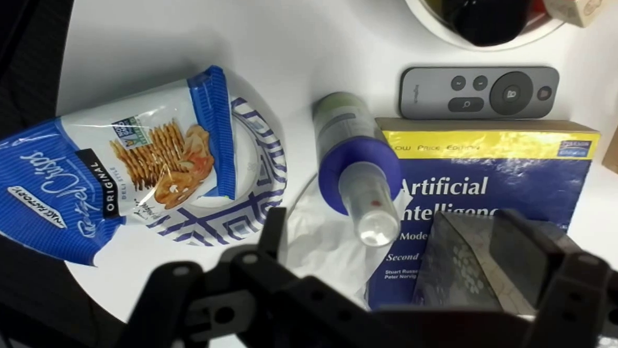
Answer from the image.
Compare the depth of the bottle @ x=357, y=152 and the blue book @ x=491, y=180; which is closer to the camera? the bottle
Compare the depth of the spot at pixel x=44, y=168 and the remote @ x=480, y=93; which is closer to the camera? the spot at pixel x=44, y=168
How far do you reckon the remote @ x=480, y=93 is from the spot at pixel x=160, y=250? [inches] 13.7 inches or so.
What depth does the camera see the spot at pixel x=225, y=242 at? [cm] Maybe 37.1 centimeters.
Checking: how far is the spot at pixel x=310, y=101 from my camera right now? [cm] The spot at pixel x=310, y=101 sits about 34.2 centimeters away.
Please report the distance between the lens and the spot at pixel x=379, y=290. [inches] Somewhere near 14.6 inches.
